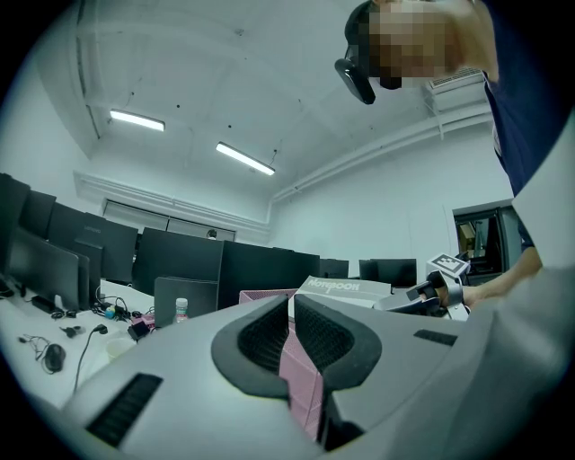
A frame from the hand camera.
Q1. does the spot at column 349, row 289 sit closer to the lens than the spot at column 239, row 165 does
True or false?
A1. true

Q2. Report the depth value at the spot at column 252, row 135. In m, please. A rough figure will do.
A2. The image puts the spot at column 252, row 135 at a depth of 2.1 meters.

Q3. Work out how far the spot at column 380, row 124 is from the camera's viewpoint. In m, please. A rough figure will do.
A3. From the lens, the spot at column 380, row 124 is about 1.6 meters away.

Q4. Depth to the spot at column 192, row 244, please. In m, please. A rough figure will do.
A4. The estimated depth of the spot at column 192, row 244 from the camera is 0.6 meters.

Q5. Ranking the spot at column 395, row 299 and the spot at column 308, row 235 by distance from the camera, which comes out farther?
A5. Out of the spot at column 395, row 299 and the spot at column 308, row 235, the one further from the camera is the spot at column 308, row 235.

